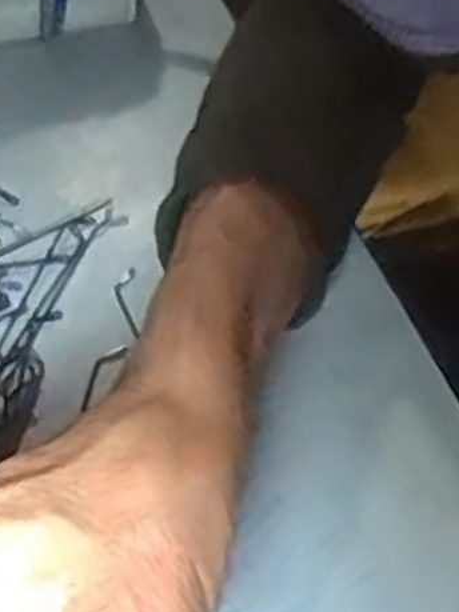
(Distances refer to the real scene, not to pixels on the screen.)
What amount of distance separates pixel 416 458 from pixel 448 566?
0.034 m

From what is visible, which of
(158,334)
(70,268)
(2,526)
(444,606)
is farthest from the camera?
(70,268)

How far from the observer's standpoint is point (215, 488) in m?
0.223

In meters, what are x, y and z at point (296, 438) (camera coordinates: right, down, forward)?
(0.020, 0.040, 0.319)

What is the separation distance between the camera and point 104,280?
36.6cm

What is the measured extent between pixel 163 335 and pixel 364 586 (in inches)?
3.75

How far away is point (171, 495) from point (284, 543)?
91mm

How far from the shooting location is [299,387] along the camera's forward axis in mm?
329

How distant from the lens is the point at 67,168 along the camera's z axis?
40.3 centimetres

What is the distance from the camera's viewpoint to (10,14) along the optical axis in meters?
0.442

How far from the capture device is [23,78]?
437 mm

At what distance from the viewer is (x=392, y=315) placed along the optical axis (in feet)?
1.149

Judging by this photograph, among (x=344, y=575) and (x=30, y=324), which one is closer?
(x=344, y=575)

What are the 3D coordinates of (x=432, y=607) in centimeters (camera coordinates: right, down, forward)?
(5.5, 8.0, 29.1)

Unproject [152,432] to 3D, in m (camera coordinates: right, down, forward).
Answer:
(-0.017, 0.027, 0.226)

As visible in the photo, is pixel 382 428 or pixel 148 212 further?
pixel 148 212

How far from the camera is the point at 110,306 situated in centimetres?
35.9

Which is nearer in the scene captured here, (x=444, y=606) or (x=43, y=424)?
(x=444, y=606)

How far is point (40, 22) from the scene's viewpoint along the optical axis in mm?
449

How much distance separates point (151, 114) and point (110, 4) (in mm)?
67

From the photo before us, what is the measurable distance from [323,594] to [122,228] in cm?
15.4

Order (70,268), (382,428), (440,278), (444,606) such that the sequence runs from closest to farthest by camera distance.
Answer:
(444,606) → (382,428) → (70,268) → (440,278)

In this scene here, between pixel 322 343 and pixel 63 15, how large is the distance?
0.210 meters
